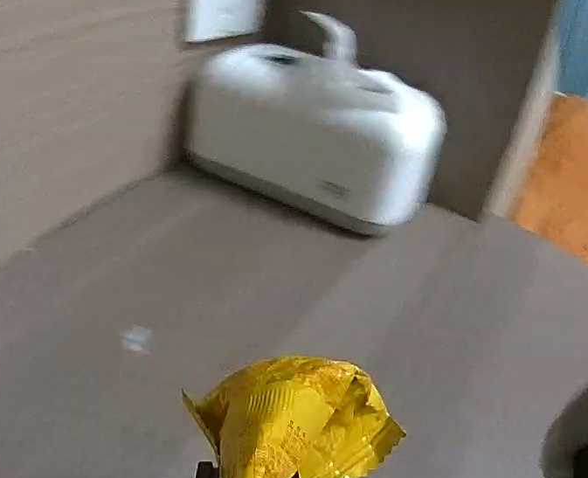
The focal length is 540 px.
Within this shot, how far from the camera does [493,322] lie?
1.094 feet

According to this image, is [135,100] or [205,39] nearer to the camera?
[135,100]

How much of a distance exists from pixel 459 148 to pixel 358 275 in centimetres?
15.6

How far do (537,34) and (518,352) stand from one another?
9.00 inches

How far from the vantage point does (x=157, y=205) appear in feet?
1.22

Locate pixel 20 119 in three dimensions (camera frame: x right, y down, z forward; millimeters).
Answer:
(-147, -73, 267)

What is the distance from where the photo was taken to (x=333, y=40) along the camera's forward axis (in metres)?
0.34

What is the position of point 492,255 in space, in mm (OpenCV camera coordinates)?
(154, 8, 402)

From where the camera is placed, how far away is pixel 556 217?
1086 mm

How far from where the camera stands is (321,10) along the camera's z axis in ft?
1.39

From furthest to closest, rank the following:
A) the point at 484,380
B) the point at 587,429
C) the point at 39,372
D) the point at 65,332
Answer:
the point at 484,380
the point at 65,332
the point at 39,372
the point at 587,429

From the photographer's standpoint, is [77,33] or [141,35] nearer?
[77,33]

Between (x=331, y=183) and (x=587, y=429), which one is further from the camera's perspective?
(x=331, y=183)

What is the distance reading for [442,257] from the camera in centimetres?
38.4

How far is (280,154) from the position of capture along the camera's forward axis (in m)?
0.37

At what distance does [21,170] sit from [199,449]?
0.19m

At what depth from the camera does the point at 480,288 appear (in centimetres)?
36.2

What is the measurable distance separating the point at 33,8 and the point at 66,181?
4.62 inches

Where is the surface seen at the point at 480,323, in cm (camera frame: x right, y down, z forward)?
(12.1, 5.0, 32.9)

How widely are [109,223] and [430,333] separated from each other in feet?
0.71

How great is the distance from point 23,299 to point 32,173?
0.08 m

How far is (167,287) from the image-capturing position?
0.991 ft

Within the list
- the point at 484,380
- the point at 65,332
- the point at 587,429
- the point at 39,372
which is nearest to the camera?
the point at 587,429
